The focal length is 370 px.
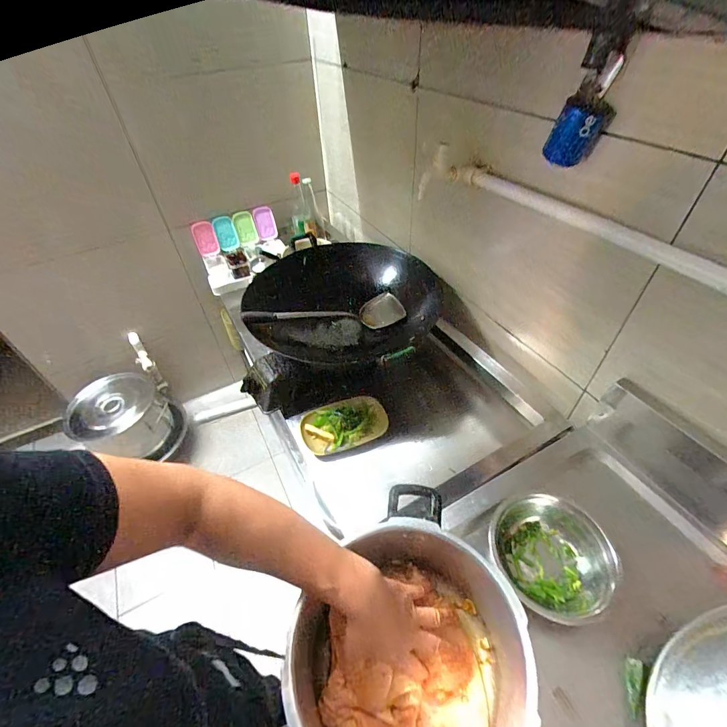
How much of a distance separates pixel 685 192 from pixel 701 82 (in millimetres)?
115

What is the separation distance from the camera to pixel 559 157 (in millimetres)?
560

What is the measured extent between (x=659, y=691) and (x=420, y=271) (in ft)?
2.960

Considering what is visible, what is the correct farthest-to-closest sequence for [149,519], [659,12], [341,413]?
[341,413], [659,12], [149,519]

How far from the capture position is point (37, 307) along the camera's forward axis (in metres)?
1.540

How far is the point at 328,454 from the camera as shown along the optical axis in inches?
33.25

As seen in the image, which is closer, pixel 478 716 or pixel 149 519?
pixel 149 519

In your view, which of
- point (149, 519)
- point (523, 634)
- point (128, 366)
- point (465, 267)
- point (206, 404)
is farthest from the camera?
point (206, 404)

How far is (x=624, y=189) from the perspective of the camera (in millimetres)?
529

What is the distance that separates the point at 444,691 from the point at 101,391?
1.579m

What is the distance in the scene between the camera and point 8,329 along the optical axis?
4.903 ft

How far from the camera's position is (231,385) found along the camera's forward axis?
2.005m

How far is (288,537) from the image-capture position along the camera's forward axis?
1.173 ft

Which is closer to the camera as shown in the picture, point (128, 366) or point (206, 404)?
point (128, 366)

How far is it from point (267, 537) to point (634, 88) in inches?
26.84

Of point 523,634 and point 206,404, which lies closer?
point 523,634

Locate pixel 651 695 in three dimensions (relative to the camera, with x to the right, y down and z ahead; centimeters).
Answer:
(33.3, 38.4, 43.2)

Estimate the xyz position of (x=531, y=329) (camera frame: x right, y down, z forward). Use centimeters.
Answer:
(35.7, -7.3, 79.1)

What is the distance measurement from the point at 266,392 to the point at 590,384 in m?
0.705

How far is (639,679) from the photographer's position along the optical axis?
45.1 cm

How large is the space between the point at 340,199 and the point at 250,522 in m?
1.476

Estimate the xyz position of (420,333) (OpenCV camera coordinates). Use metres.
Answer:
(0.146, -0.078, 0.961)

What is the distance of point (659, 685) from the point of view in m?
0.433
